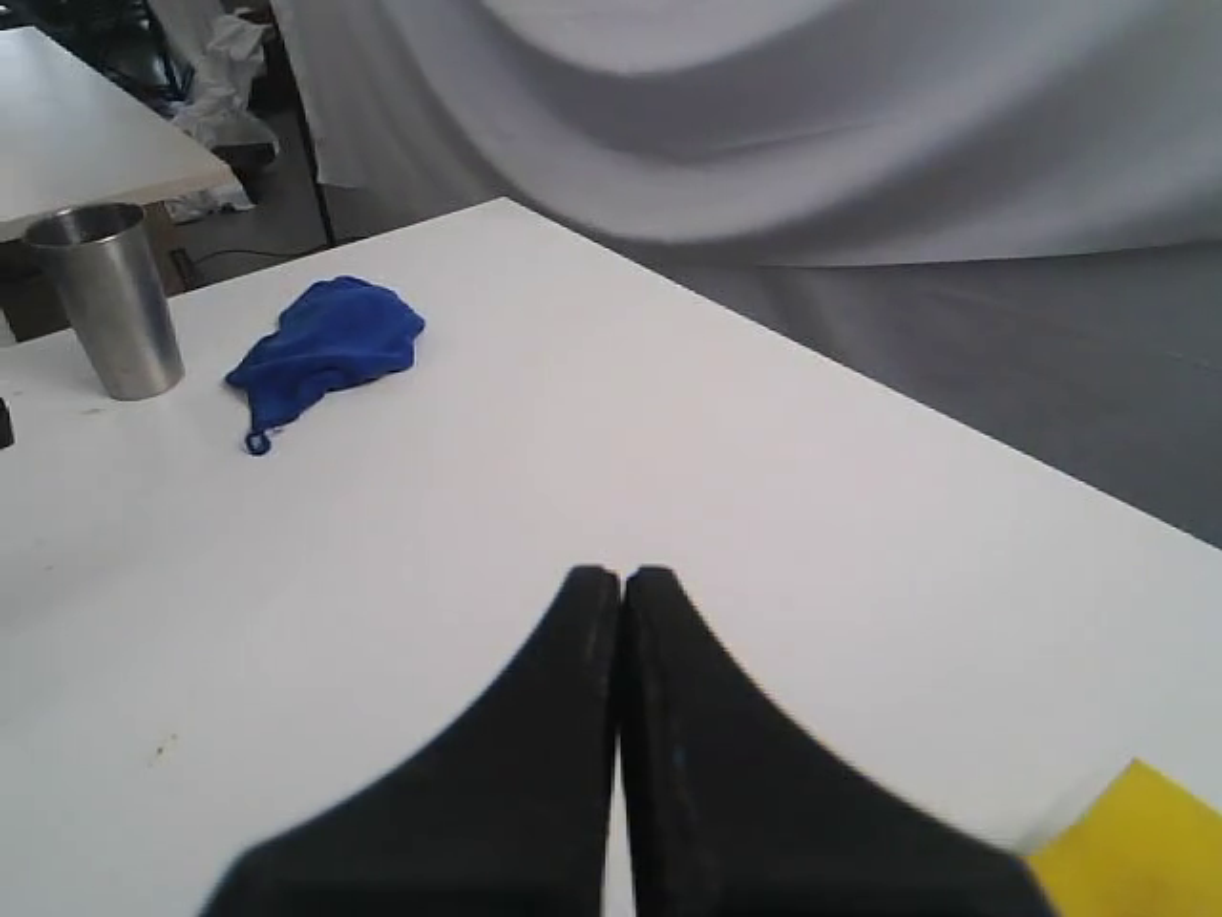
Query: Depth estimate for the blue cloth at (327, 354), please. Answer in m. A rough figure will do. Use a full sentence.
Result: The blue cloth at (327, 354) sits 0.78 m from the camera.
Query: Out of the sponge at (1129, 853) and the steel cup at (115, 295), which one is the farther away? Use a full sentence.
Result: Between the sponge at (1129, 853) and the steel cup at (115, 295), the more distant from the lens is the steel cup.
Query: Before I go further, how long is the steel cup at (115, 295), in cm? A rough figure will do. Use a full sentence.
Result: The longest measurement of the steel cup at (115, 295) is around 16 cm.
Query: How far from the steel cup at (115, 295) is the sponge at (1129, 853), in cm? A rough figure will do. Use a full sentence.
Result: Measured in 3D, the distance from the sponge at (1129, 853) to the steel cup at (115, 295) is 73 cm.
